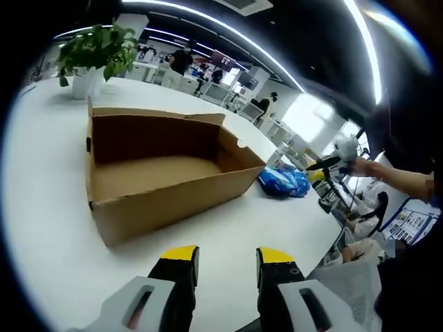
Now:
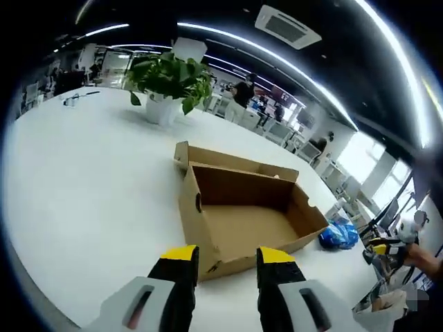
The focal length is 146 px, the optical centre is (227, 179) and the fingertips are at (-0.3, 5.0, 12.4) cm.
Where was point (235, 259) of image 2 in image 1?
[113, 199]
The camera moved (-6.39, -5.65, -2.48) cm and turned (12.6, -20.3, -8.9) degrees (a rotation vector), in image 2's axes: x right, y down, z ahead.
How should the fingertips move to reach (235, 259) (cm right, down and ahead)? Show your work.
In image 1: (113, 199)
Lens distortion: too large to triangulate
Depth ≈ 13.2 cm
Right of the camera ≈ 0.8 cm
Down from the camera ≈ 8.0 cm
Offset = (right, down, depth) - fingertips = (0.8, 8.0, 13.2) - (-0.3, 5.0, 12.4) = (1.1, 3.0, 0.8) cm
Between the fingers? no
